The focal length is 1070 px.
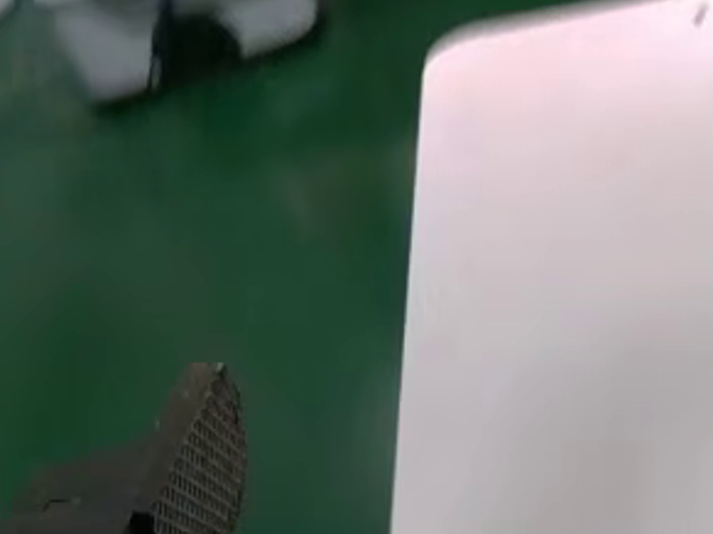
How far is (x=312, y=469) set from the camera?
174.2cm

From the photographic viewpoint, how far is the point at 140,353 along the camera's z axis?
2105 mm

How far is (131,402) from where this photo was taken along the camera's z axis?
6.588 ft

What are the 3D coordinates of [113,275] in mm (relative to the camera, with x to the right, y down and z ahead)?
(-492, 22, 2313)

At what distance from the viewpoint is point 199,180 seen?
2479mm

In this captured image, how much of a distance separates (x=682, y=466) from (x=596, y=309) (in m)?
0.14

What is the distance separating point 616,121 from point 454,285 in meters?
0.20

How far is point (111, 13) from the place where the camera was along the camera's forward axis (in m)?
2.80

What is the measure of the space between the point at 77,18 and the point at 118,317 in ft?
3.16

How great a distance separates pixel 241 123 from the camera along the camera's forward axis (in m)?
2.60

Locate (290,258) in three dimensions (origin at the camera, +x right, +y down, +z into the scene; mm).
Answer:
(-122, -14, 2155)

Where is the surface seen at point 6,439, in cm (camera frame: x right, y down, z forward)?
(-63.4, 32.1, 205.4)

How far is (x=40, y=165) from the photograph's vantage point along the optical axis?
276.8cm

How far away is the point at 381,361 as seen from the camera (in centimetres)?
186.1

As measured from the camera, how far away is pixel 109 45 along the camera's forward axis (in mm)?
2843

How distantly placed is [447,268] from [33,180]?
2.15m
